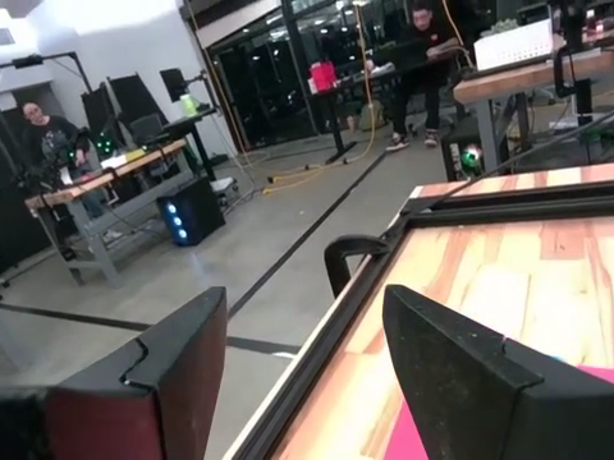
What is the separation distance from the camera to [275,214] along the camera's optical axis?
12.309ft

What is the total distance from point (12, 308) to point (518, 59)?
4.31 meters

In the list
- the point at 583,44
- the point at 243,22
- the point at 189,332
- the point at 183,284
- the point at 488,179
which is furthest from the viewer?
the point at 243,22

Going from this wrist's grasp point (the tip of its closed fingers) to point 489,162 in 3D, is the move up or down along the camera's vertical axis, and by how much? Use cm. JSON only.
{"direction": "up", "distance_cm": 30.1}

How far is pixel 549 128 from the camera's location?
98.24 inches

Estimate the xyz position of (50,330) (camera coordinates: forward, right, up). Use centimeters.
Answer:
(290.8, -190.5, -74.7)

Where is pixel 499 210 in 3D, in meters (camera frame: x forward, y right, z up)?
(0.633, 0.282, 0.029)

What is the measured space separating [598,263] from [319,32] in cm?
489.8

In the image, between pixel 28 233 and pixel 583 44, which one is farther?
pixel 28 233

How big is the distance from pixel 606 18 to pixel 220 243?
2783 mm

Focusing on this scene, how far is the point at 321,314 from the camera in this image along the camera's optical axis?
6.836 ft

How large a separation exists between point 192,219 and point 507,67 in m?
2.73

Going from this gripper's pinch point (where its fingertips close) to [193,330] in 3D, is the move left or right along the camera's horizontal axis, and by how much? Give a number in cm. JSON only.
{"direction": "left", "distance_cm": 2.2}

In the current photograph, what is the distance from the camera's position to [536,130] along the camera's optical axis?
2.52 metres

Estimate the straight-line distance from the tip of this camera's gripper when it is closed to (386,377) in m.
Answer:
0.33

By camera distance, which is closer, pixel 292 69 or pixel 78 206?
pixel 78 206

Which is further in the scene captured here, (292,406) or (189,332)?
(292,406)

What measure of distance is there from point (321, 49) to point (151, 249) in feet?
9.81

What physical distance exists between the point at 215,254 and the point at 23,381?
60.50 inches

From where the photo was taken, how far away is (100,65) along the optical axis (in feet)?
15.49

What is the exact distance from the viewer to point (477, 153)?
83.92 inches

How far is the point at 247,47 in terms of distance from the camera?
5346 mm

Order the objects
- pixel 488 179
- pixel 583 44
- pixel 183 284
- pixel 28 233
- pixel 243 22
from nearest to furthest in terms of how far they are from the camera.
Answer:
pixel 488 179
pixel 583 44
pixel 183 284
pixel 28 233
pixel 243 22

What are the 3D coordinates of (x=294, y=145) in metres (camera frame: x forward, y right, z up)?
(5.755, -0.179, 1.175)

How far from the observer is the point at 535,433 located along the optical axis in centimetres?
5.7

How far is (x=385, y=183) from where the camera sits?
11.566 ft

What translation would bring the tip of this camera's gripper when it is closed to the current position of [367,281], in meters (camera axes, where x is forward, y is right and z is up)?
(0.450, 0.079, -0.049)
